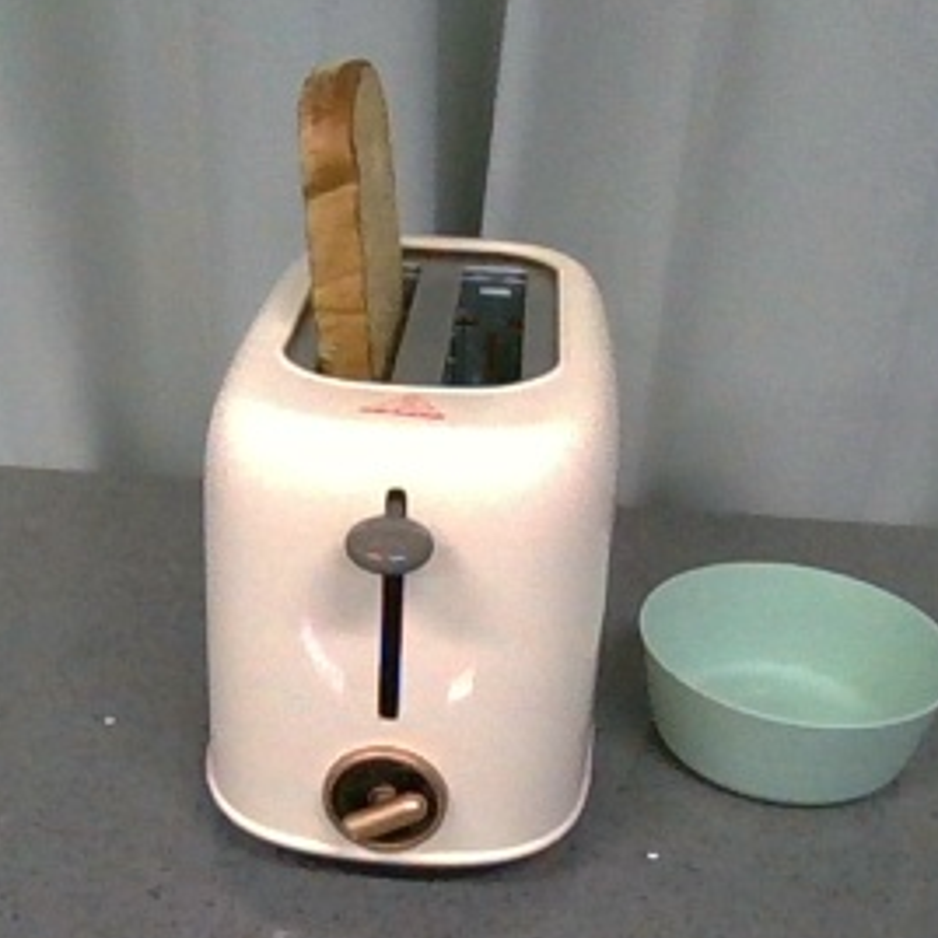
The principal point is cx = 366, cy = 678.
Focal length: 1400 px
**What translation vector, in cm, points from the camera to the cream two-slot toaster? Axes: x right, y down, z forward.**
(1.2, -4.2, 38.7)

